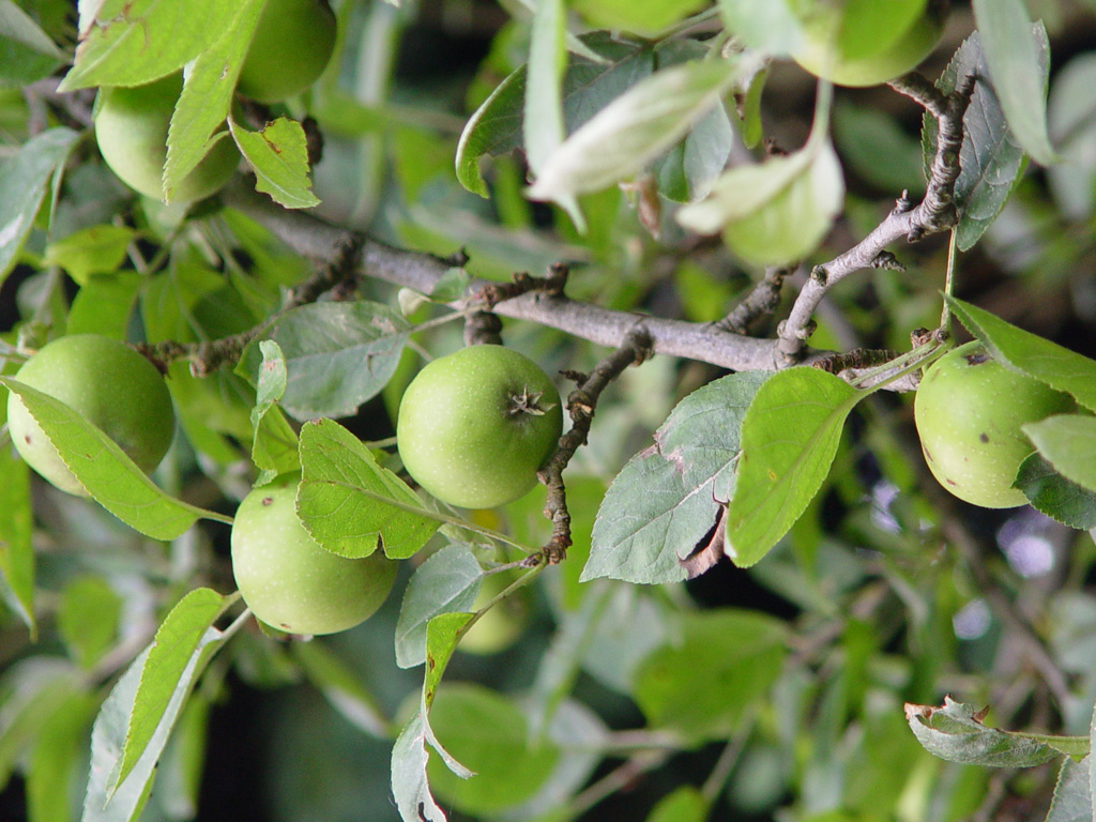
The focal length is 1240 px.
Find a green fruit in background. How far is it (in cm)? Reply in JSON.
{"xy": [480, 426], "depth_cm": 38.0}
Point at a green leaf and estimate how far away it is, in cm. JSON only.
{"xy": [979, 143], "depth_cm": 36.5}
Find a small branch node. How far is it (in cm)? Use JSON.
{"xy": [579, 436], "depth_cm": 39.9}
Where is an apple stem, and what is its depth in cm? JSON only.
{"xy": [949, 283], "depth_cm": 36.1}
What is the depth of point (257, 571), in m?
0.395
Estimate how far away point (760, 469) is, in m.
0.324
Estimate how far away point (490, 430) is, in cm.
38.2
